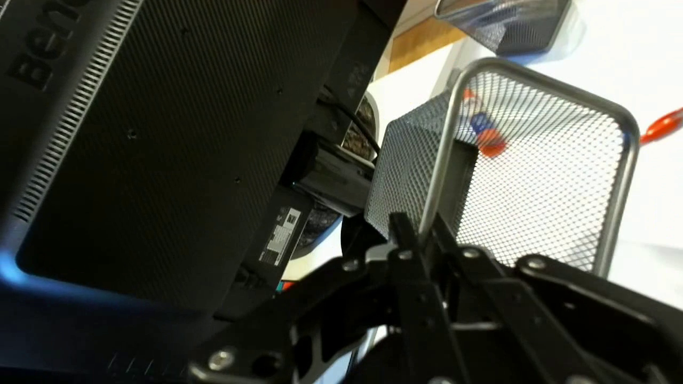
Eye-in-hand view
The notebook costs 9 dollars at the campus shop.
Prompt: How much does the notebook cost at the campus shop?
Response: The notebook costs 9 dollars.

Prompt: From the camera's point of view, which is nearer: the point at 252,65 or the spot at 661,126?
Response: spot at 661,126

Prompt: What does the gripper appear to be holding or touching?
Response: It appears to be gripping the rim of a silver metal mesh container.

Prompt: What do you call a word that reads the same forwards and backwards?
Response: A palindrome

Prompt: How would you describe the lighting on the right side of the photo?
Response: Very bright and overexposed

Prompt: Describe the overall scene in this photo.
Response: A black gripper reaches in from the bottom of the view toward a silver mesh container above a bright white surface. The back of a black BenQ monitor fills much of the left side. Another mesh container is partly visible at the top, and a red object lies at the right edge.

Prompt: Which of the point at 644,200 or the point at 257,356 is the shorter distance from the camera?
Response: point at 257,356

